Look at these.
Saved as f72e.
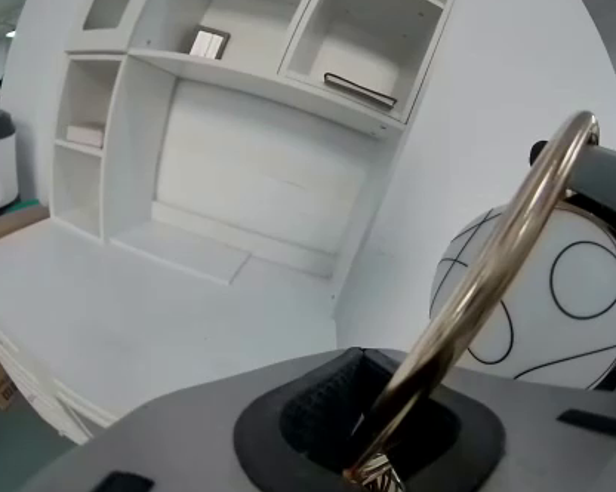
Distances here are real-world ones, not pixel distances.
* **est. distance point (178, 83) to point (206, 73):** 23 cm.
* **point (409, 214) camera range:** 67 cm.
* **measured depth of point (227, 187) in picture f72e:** 73 cm.
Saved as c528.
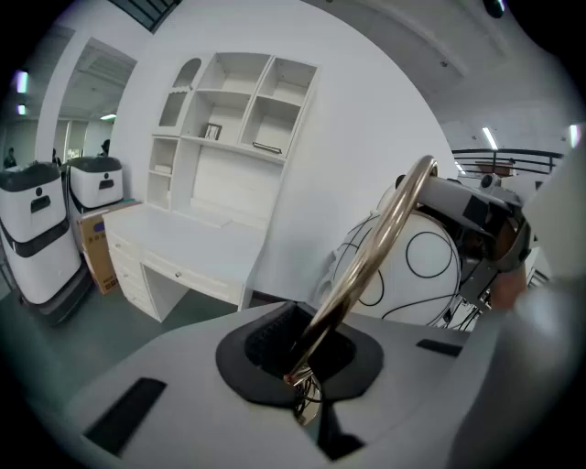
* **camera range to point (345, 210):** 102 cm.
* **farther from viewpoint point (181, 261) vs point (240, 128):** Point (240, 128).
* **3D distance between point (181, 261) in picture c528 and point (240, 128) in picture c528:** 73 cm.
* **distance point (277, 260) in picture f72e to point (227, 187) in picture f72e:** 29 cm.
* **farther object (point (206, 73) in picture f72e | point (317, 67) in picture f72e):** Point (317, 67) in picture f72e.
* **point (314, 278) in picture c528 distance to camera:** 123 cm.
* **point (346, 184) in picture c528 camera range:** 95 cm.
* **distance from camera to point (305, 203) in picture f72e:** 73 cm.
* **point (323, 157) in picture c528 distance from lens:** 89 cm.
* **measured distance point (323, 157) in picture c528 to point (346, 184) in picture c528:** 26 cm.
